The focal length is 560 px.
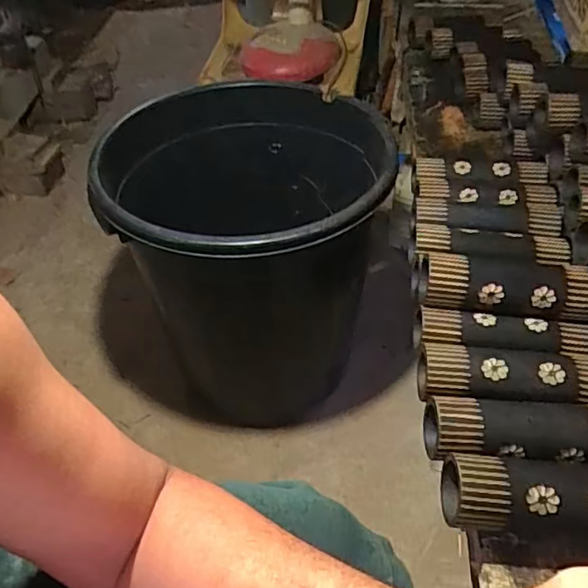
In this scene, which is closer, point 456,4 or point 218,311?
point 218,311

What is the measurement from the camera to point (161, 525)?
33.2 cm

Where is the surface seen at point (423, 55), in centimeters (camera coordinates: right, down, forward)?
(25.3, -46.7, 109.2)

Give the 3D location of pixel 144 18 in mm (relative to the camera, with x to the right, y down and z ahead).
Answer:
(-649, -1196, 2427)

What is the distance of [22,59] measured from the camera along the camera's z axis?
164.2 cm

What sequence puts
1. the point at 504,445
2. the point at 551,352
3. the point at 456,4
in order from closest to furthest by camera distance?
the point at 504,445 → the point at 551,352 → the point at 456,4

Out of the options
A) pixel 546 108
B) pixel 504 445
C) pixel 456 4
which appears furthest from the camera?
pixel 456 4

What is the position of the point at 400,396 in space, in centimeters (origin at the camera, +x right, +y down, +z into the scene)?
(21.1, 20.2, 110.7)

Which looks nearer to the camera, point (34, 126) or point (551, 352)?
point (551, 352)

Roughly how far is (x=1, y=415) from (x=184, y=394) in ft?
3.18

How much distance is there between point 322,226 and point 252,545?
0.48 meters

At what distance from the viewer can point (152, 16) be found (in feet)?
7.76

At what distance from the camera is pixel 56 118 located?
190.8 cm

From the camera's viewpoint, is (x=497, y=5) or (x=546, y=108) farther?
(x=497, y=5)

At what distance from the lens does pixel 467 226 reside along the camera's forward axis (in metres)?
0.68

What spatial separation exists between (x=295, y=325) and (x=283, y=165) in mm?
329

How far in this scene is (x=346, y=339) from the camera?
104.1 centimetres

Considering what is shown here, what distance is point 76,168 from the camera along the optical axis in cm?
176.2

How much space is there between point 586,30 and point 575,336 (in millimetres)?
758

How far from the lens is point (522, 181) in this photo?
73.8 centimetres

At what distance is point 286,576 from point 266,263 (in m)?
0.69

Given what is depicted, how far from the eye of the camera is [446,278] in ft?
1.92

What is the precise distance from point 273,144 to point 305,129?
0.242ft
